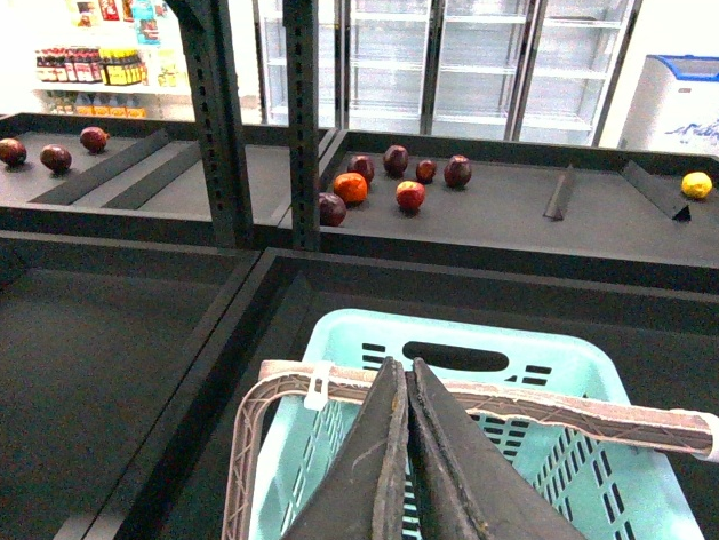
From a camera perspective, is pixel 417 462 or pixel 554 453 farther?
pixel 554 453

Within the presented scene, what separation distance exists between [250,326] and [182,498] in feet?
0.891

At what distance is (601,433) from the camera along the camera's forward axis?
0.230m

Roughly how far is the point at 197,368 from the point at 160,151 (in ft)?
4.202

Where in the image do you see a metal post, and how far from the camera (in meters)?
[220,109], 0.734 meters

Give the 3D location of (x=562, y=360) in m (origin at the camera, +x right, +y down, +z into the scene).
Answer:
(0.200, 0.089, 0.445)

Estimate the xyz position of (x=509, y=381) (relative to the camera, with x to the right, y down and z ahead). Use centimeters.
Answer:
(15.4, 11.5, 46.7)

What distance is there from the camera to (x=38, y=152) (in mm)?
1532

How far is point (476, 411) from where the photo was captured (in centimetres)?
23.6

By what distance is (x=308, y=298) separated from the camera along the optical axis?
816 millimetres

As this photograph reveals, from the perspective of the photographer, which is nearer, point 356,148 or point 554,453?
point 554,453

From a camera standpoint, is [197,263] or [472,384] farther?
[197,263]

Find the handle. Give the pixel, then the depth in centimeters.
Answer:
[556, 410], 22.9 centimeters

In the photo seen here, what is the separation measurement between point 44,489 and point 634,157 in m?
1.666

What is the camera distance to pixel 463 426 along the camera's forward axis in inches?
3.02

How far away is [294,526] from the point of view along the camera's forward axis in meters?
0.060

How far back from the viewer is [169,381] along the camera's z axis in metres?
0.568

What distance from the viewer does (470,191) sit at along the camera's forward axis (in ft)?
4.357

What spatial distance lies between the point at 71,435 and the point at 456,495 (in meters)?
0.668

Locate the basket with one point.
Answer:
(497,332)
